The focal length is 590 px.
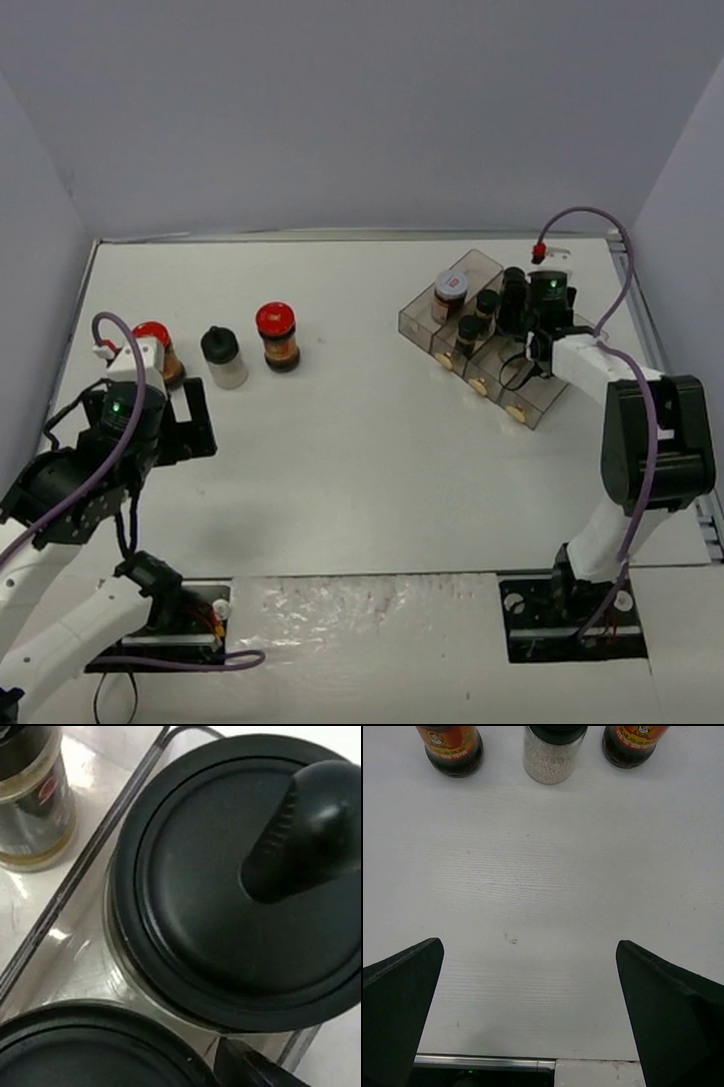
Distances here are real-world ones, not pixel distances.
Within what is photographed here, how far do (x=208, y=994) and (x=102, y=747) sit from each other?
15.0cm

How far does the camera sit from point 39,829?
0.629 feet

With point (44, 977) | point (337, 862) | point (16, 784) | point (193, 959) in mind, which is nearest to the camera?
point (337, 862)

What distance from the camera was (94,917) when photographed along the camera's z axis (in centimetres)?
22.5

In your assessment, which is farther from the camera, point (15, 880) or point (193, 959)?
point (15, 880)

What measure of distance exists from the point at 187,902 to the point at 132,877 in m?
0.01

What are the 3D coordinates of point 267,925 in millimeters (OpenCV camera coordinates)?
(16, 4, 117)

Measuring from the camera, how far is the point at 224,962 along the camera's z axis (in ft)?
0.38

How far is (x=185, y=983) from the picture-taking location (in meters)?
0.11

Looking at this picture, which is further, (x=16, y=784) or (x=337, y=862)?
(x=16, y=784)

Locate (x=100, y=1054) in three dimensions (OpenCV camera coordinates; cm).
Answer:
(-1.4, 2.7, 10.3)

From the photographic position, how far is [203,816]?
11.9 centimetres

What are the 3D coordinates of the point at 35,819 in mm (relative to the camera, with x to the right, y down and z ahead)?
(-45, -27, 182)

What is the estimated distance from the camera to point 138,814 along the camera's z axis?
0.12 meters

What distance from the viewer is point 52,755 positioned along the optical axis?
160 mm

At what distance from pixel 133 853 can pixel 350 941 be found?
45 mm

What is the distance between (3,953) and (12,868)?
3.3cm

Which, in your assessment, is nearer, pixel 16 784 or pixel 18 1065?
pixel 18 1065

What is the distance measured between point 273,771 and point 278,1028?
0.05 metres

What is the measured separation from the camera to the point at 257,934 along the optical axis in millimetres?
116

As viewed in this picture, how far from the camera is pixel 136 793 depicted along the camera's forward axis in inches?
6.97

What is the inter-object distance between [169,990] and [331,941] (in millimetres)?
33

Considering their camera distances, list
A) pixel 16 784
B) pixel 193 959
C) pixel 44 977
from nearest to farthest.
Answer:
pixel 193 959, pixel 16 784, pixel 44 977
